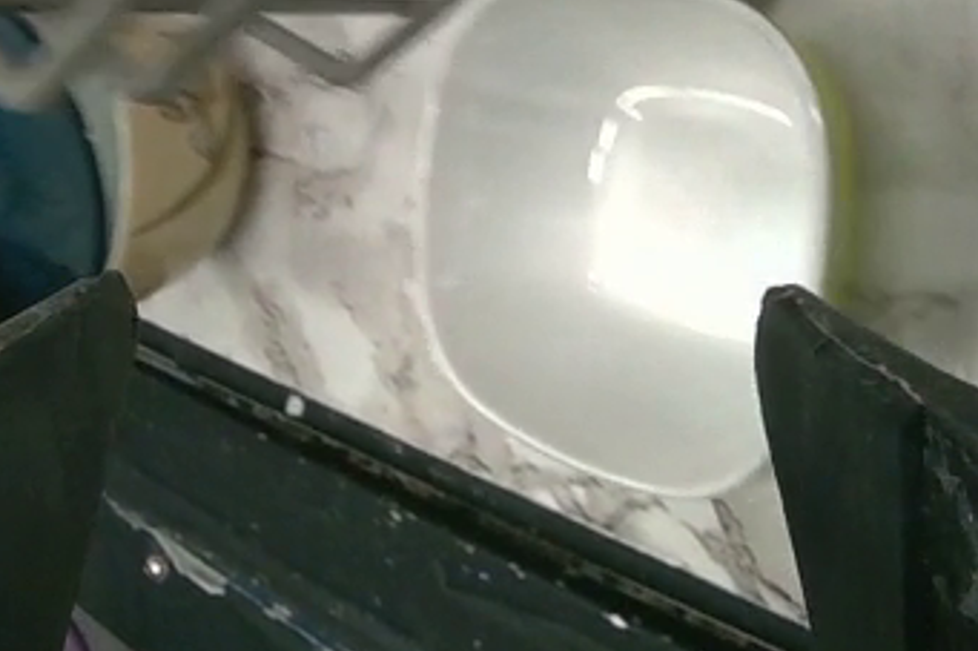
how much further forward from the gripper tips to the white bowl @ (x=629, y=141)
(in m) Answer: Roughly 0.104 meters.
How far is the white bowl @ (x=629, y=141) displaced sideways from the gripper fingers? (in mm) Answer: Maybe 43 millimeters right.
